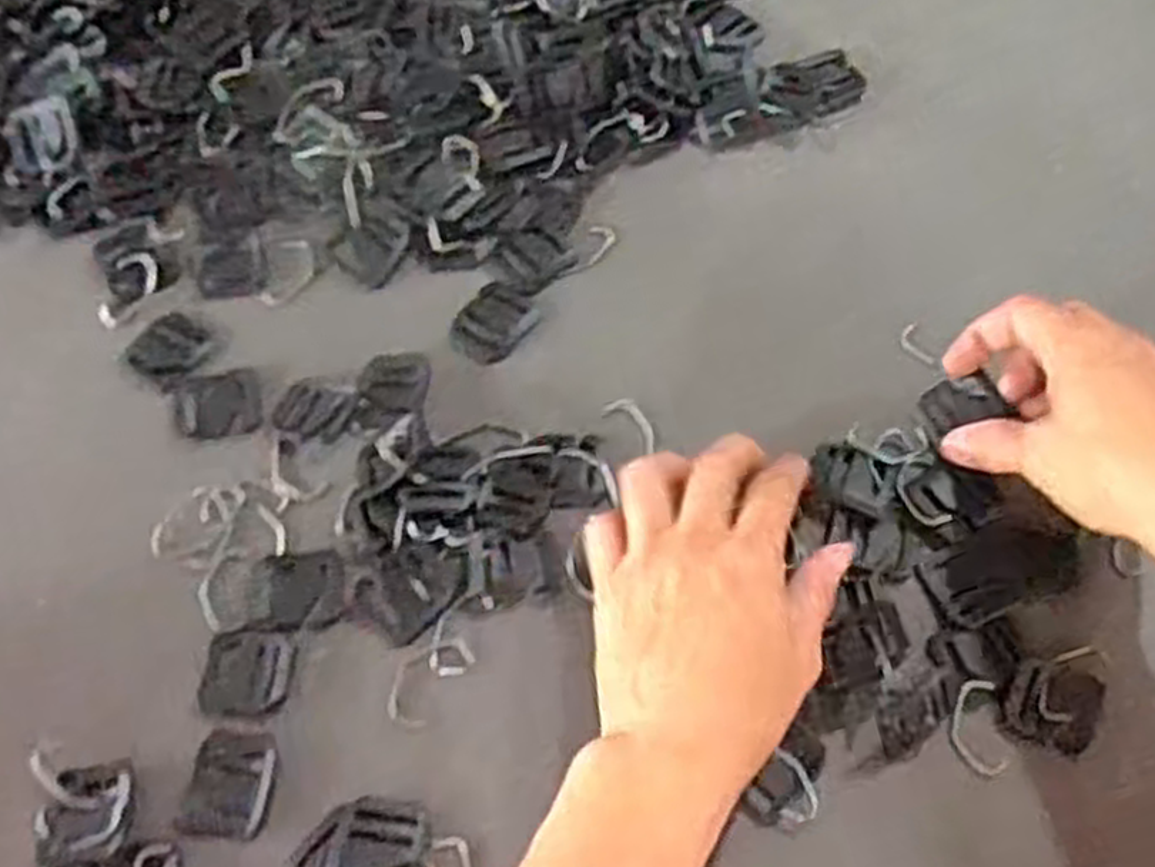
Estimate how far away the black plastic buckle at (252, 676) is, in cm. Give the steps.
Opposite edges: (200, 675), (294, 674)
Actual size ≈ 3.5 cm
Size in the image = sqrt((294 - 200)^2 + (675 - 674)^2) = 94 px
Focal length ≈ 1130 px
Distance = focal length * actual size / size in the image = 1130 * 3.5 / 94 = 42.1 cm
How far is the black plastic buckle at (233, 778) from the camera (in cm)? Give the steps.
Opposite edges: (227, 729), (227, 840)
Actual size ≈ 3.9 cm
Size in the image = 840 - 729 = 111 px
Distance = focal length * actual size / size in the image = 1130 * 3.9 / 111 = 39.7 cm
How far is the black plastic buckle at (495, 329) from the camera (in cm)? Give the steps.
Opposite edges: (527, 292), (464, 356)
Actual size ≈ 3.9 cm
Size in the image = sqrt((527 - 464)^2 + (356 - 292)^2) = 90 px
Distance = focal length * actual size / size in the image = 1130 * 3.9 / 90 = 49.0 cm
